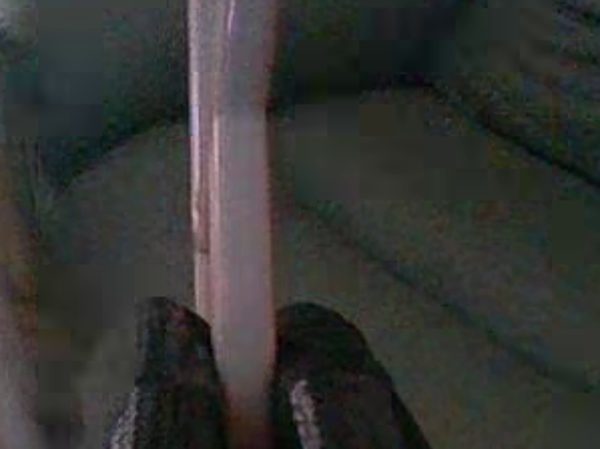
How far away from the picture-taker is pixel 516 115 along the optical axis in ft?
3.038

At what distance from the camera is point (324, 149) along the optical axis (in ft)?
2.710

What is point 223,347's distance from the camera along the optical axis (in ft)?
0.255

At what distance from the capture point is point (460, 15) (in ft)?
3.226

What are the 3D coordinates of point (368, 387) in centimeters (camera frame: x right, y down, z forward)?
(0.6, 1.4, 7.1)

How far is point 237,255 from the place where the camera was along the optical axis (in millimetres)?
83

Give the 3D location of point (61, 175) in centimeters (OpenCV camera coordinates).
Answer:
(-24.6, -5.1, 81.8)

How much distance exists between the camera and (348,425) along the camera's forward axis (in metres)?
0.067

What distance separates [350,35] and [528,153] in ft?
0.735

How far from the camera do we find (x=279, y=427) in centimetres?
7.2

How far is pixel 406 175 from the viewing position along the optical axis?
32.09 inches

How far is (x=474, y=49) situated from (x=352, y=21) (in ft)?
0.551

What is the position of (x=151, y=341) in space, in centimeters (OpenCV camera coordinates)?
(-1.4, 1.1, 7.5)

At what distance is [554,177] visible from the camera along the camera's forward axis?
87.5cm
